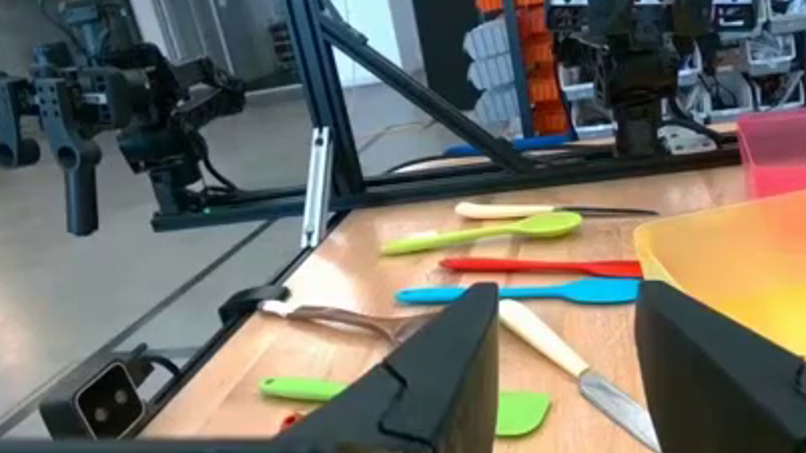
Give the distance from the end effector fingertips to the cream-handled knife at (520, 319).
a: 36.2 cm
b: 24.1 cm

a

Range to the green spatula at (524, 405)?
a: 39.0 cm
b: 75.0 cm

a

